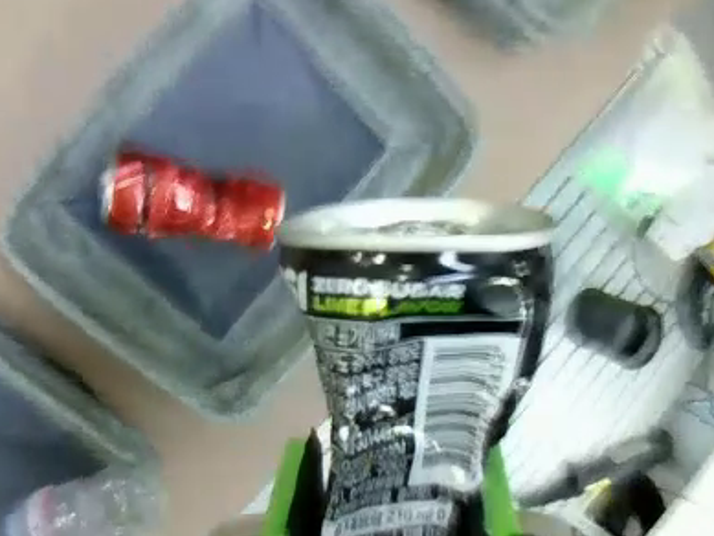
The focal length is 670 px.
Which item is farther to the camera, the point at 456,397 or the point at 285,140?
the point at 285,140

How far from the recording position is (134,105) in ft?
1.463

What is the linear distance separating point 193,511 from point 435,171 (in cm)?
34.9

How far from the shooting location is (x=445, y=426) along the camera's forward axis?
11.6 centimetres

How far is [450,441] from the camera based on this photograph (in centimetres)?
11.7

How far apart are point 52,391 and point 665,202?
2.316 ft

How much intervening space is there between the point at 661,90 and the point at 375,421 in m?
0.810

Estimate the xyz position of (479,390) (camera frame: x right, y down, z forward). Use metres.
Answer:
(0.022, 0.021, 0.115)

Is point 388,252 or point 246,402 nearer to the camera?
point 388,252

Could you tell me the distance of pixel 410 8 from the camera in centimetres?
51.5

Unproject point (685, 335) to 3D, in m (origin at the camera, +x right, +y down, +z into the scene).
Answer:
(0.489, 0.095, 0.905)

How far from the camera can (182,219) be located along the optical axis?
443mm

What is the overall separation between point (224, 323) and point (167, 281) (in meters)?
0.056

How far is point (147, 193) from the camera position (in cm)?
42.8

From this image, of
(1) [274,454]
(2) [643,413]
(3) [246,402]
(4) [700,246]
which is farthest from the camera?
(2) [643,413]

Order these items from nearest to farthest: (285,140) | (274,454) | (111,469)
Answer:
(111,469), (285,140), (274,454)

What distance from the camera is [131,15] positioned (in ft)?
1.452

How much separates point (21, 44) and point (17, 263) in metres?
0.170

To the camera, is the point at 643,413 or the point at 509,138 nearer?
the point at 509,138

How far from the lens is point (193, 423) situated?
0.521 metres

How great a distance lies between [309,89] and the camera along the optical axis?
0.496m

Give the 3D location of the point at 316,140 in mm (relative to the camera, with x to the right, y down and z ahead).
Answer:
(-31, -99, 507)

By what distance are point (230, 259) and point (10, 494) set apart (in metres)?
0.268
